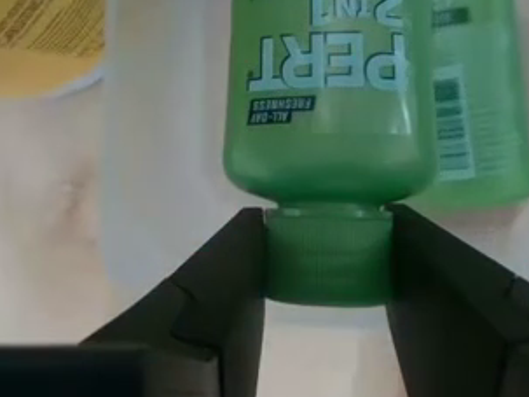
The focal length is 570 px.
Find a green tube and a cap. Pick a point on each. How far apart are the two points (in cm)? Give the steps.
Green tube: pixel (329, 114), depth ≈ 8.7 cm
Cap: pixel (329, 238), depth ≈ 8.8 cm
Difference in the image plane ≈ 1.9 cm
Depth difference = 8.8 - 8.7 = 0.1 cm
Total distance = √(difference in the image plane² + depth difference²) = √(1.9² + 0.1²) = 1.9 cm
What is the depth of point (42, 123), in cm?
19.4
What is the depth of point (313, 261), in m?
0.088
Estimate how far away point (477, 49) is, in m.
0.151
